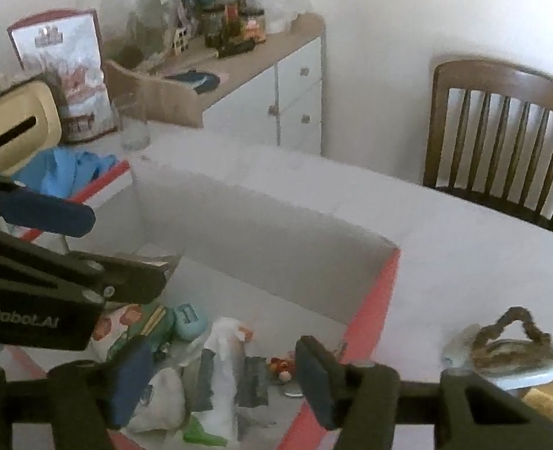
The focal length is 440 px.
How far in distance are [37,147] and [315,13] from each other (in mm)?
841

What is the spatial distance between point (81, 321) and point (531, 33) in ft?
3.74

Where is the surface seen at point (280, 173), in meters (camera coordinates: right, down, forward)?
(0.005, -0.069, 0.584)

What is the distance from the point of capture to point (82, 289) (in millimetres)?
124

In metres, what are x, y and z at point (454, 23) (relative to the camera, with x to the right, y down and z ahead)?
(0.461, -0.508, 0.954)

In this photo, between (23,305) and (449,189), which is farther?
(449,189)

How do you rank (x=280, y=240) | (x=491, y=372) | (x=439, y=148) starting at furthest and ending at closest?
(x=439, y=148)
(x=280, y=240)
(x=491, y=372)

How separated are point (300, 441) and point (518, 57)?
1069mm

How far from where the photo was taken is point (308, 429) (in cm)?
23.3

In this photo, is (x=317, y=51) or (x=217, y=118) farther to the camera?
(x=317, y=51)

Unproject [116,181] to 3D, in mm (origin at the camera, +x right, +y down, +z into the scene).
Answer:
(-156, -44, 406)

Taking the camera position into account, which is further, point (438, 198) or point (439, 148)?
point (439, 148)

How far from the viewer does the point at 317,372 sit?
104 millimetres

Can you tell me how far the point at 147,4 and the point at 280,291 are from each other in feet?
2.56

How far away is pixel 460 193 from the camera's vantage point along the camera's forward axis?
43.31 inches

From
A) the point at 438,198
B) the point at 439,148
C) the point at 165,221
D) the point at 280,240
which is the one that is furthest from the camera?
the point at 439,148

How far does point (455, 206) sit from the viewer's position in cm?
52.0

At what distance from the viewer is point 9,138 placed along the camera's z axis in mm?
556

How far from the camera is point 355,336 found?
0.866ft

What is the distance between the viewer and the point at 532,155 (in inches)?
38.53

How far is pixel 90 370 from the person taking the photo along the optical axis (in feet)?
0.28

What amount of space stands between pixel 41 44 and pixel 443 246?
651 millimetres

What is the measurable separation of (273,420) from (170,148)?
1.521 ft
